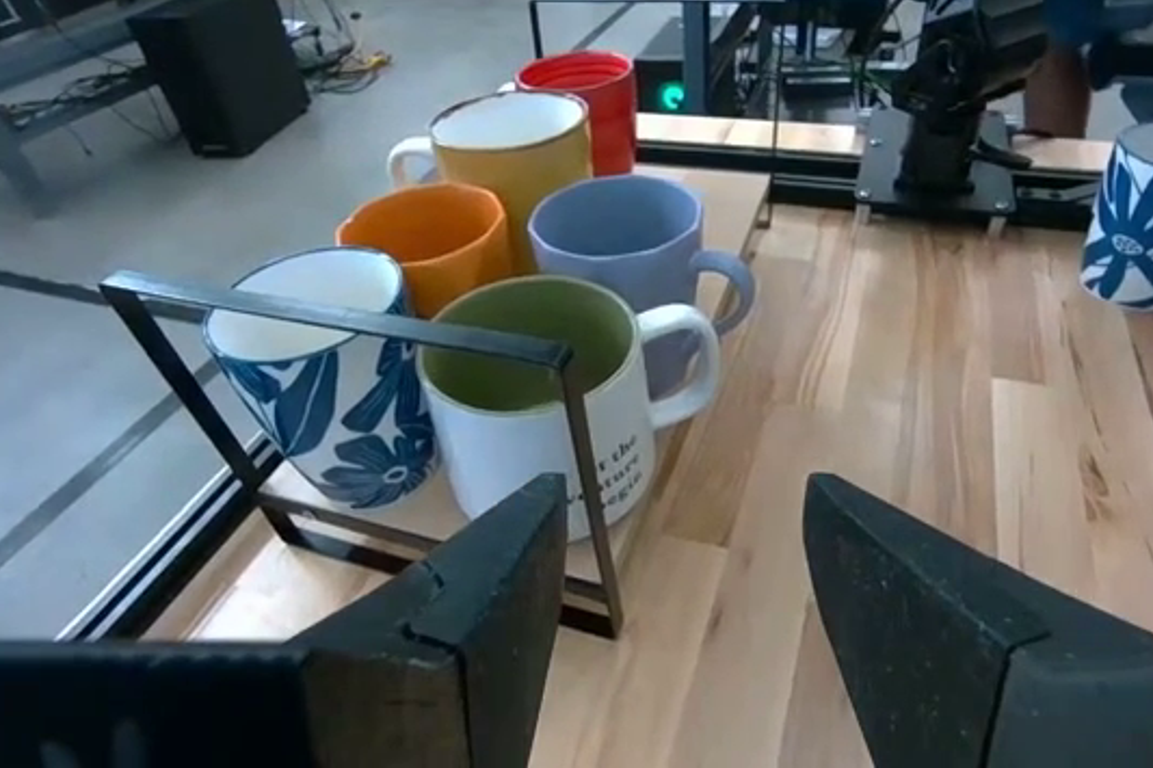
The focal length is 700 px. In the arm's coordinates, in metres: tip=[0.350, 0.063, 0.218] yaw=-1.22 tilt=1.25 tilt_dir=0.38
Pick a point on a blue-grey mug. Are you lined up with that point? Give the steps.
Blue-grey mug: pixel (615, 228)
Where the gripper would land if lowered straight down: below the image
Offset right in the image ≈ -0.027 m
Offset up in the image ≈ 0.284 m
Image right, in the arm's axes = (cos(yaw), sin(yaw)) = (cos(-1.22), sin(-1.22)) = (0.344, -0.939)
Image up, in the arm's axes = (-sin(yaw), cos(yaw)) = (0.939, 0.344)
Move = offset right · image right + offset up · image up = -0.027 · (0.344, -0.939) + 0.284 · (0.939, 0.344) = (0.257, 0.123) m
Target = tip + move = (0.350, 0.063) + (0.257, 0.123) = (0.607, 0.186) m
Length of the move = √(0.257² + 0.123²) = 0.285 m
Lined up (within 0.02 m)? 0.285 ≥ 0.02, so no
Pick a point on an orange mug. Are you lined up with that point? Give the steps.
Orange mug: pixel (433, 226)
Where the gripper would land if lowered straight down: below the image
Offset right in the image ≈ -0.130 m
Offset up in the image ≈ 0.291 m
Image right, in the arm's axes = (cos(yaw), sin(yaw)) = (cos(-1.22), sin(-1.22)) = (0.344, -0.939)
Image up, in the arm's axes = (-sin(yaw), cos(yaw)) = (0.939, 0.344)
Move = offset right · image right + offset up · image up = -0.130 · (0.344, -0.939) + 0.291 · (0.939, 0.344) = (0.229, 0.222) m
Target = tip + move = (0.350, 0.063) + (0.229, 0.222) = (0.579, 0.285) m
Length of the move = √(0.229² + 0.222²) = 0.319 m
Lined up (within 0.02 m)? 0.319 ≥ 0.02, so no
